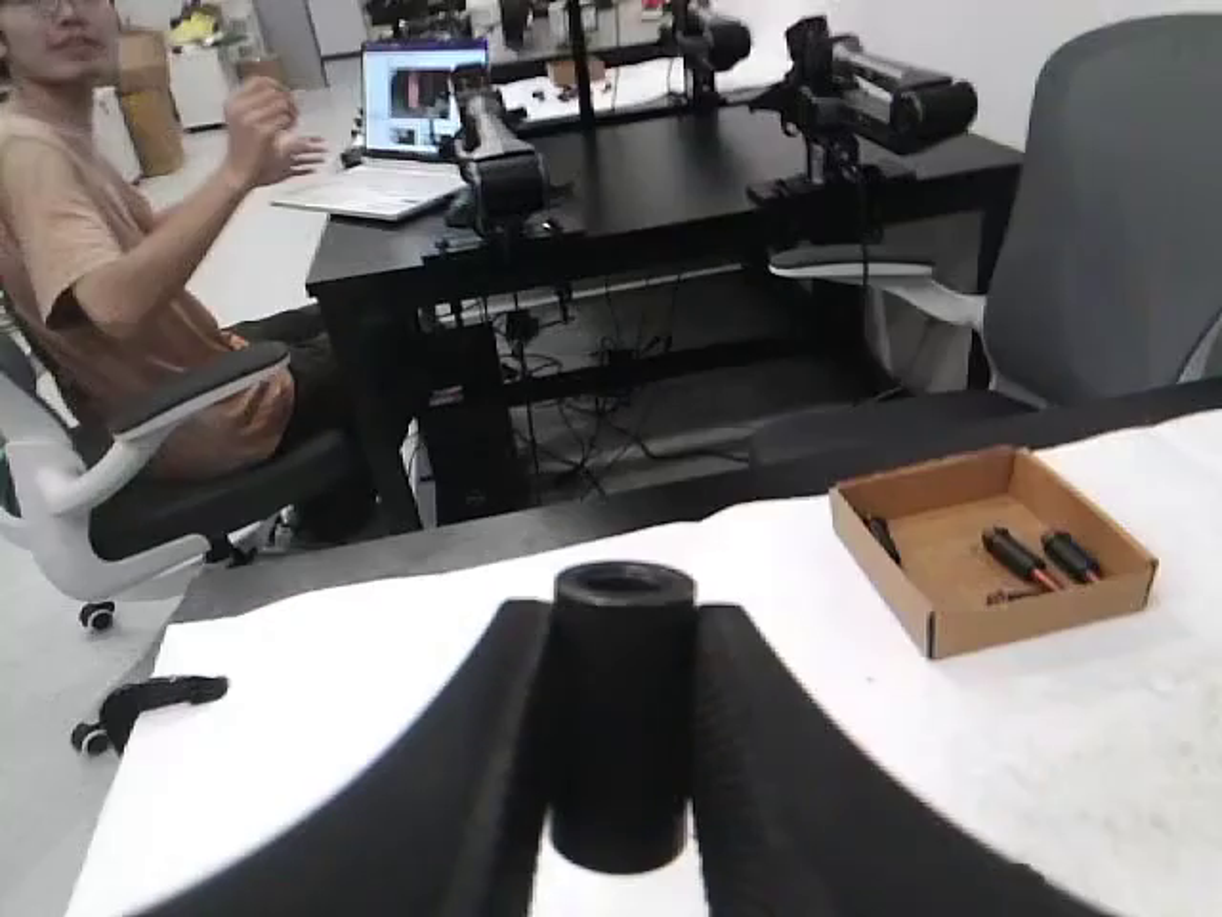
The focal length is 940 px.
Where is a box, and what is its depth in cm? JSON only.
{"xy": [993, 612], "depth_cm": 58.4}
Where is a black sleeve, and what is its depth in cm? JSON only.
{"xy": [621, 734], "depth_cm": 10.6}
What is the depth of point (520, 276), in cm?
146.5
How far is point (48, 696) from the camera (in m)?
1.730
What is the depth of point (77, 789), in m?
1.524
